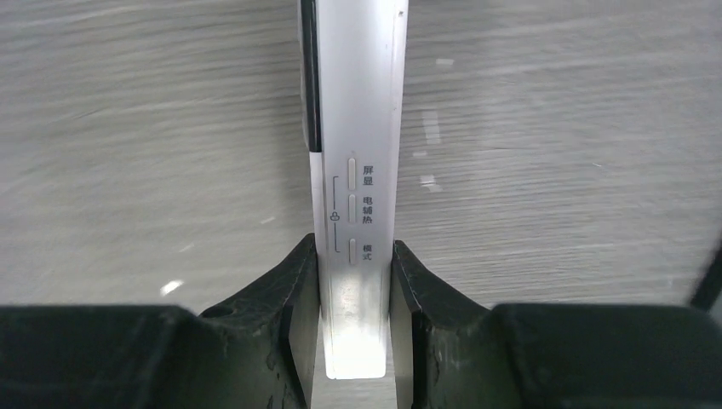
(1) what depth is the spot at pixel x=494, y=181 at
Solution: It's roughly 6.5 inches from the lens.
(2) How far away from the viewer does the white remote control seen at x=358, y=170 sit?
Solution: Somewhere near 4.1 inches.
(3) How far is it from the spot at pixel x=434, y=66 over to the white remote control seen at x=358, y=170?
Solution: They're about 2.7 inches apart.
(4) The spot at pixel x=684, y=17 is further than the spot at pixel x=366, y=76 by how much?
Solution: It's 1.8 inches farther away.
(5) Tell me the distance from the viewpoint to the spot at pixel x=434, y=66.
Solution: Roughly 5.7 inches from the viewpoint.
